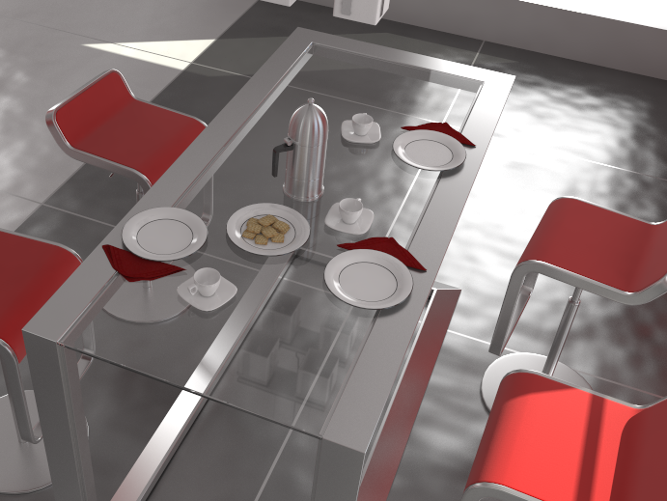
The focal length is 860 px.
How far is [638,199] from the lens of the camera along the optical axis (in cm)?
423

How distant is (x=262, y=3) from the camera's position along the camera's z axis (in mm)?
5585

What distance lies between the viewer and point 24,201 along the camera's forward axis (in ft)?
12.4

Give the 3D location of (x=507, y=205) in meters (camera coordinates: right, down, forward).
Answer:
(0.81, -0.21, 4.09)

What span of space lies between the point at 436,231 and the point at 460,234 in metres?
1.66

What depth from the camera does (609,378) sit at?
3.30 metres

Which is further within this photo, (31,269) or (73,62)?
(73,62)

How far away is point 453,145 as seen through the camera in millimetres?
2568

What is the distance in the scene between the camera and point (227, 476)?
2.80m

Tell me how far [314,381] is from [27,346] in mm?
651

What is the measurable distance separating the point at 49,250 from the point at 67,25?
312 centimetres

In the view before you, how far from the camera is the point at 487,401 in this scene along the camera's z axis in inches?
124

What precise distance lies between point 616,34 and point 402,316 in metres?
3.76

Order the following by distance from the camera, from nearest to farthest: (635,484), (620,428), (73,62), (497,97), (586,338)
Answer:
(635,484), (620,428), (497,97), (586,338), (73,62)

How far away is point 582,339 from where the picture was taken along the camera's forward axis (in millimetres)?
3448

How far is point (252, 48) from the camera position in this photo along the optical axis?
509 cm

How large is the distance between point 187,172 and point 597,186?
8.39 feet

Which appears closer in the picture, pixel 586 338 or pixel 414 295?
pixel 414 295

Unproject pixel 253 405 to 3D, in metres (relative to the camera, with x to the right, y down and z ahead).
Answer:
(-0.17, 0.32, 1.76)

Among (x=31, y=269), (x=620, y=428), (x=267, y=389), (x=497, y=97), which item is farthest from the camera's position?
(x=497, y=97)

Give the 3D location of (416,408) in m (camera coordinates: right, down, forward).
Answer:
(0.29, 0.56, 3.08)

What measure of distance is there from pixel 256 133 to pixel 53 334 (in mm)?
955

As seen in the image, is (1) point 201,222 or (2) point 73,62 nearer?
(1) point 201,222
